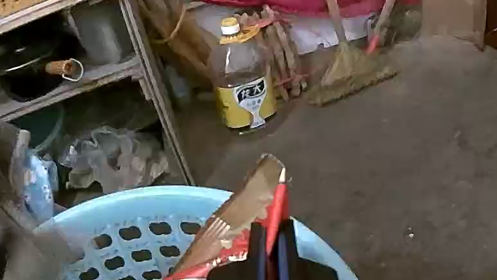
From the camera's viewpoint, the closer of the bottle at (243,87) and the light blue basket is the light blue basket.
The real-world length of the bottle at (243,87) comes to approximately 12.2 in.
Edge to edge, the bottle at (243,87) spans 5.9 in.
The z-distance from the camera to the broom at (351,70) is 48.3 in.
